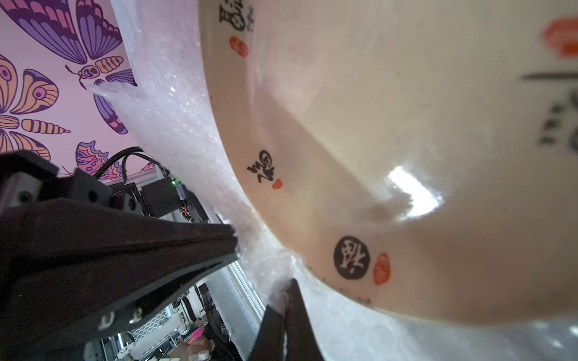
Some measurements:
For the point at [102, 294] and the point at [91, 90], which is farther from the camera? Answer: point at [91, 90]
What's the z-distance of the point at [330, 152] from the camera, in inches? Digits only. Answer: 4
distance camera the point at [353, 45]
(Unit: inches) Digits only. Answer: 3
The point at [330, 152] and the point at [444, 163]: distance, in inches? Digits only. Answer: 2
What is the distance between the camera and the point at [436, 167], in inches? Digits only. Answer: 3
Let me know the depth of the point at [141, 228]. (Unit: inches) Digits only. Answer: 3
